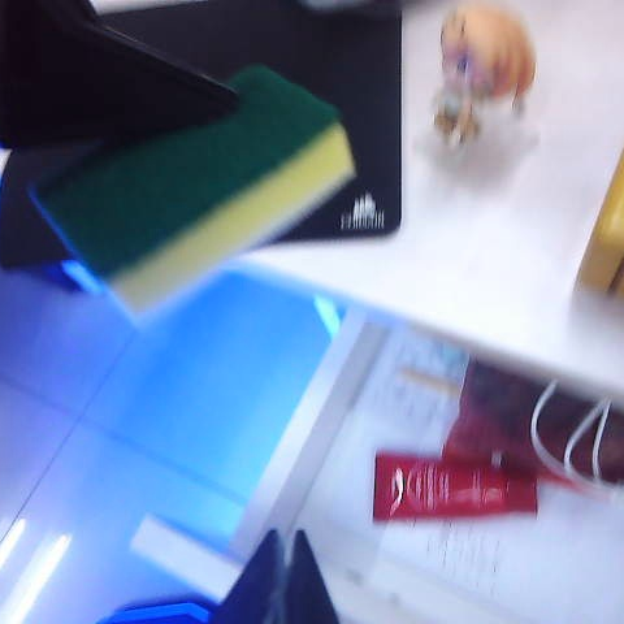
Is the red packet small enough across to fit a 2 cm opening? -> no
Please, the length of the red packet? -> approx. 12.0 cm
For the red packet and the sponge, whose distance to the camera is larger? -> the red packet
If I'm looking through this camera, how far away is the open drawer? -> approx. 45.0 cm
